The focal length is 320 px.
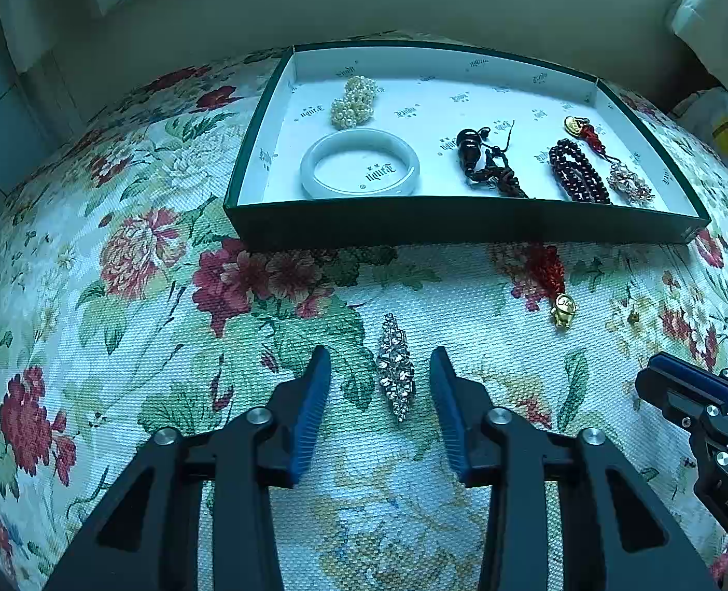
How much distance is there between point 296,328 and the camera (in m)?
0.14

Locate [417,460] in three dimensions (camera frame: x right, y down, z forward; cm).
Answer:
(2.0, 6.4, 11.1)

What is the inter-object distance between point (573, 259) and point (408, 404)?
0.404 ft

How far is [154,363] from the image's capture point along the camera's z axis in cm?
12.8

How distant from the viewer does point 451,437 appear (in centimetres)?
8.1

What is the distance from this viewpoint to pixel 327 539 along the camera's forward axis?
9.7 cm

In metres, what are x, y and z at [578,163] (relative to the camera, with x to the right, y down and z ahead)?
(0.154, -0.094, 0.178)

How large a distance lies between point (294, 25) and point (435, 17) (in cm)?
21.9

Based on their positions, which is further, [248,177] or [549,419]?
[248,177]

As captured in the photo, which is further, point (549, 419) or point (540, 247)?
point (540, 247)

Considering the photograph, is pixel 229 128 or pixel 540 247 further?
pixel 229 128

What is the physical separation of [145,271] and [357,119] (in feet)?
0.56

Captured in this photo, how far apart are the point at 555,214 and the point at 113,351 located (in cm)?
23.7

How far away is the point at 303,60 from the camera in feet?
0.75

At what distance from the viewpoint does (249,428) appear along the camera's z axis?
0.237 ft

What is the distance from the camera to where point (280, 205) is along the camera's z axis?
4.83 inches

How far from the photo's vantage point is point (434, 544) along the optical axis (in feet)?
0.31
